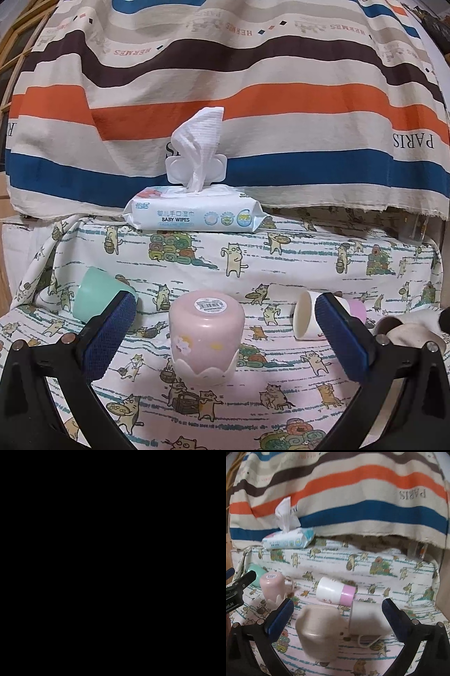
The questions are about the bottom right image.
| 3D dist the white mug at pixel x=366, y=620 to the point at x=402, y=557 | 11.3 inches |
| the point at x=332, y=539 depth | 18.2 inches |
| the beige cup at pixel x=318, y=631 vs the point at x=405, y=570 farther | the point at x=405, y=570 |
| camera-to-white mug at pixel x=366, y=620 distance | 7.0 inches |
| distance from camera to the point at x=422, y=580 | 13.0 inches |
